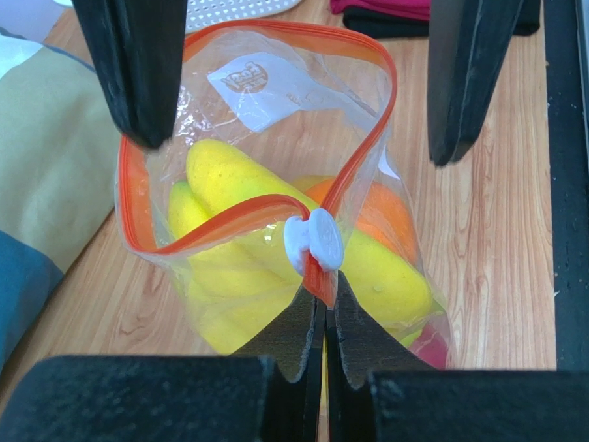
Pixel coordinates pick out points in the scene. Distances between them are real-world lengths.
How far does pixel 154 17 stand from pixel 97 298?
41.1cm

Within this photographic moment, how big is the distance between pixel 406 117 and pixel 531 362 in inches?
10.37

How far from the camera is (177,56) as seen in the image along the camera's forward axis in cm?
8.7

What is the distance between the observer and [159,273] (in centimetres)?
42.8

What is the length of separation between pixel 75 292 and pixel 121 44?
0.432 metres

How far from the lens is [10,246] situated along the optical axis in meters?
0.377

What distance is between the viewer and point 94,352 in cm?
40.5

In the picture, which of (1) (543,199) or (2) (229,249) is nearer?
(2) (229,249)

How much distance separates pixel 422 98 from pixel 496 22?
0.412 meters

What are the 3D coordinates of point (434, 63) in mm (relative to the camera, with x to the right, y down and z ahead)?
(28, -31, 82)

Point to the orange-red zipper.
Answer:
(199,236)

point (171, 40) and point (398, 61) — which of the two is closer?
point (171, 40)

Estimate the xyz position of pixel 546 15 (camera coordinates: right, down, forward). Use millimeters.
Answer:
(287, -234, 460)

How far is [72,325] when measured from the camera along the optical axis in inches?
16.72

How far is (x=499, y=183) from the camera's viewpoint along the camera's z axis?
37.8 centimetres

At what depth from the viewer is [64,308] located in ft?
1.434

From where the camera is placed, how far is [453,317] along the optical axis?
1.097 ft

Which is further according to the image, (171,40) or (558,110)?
(558,110)
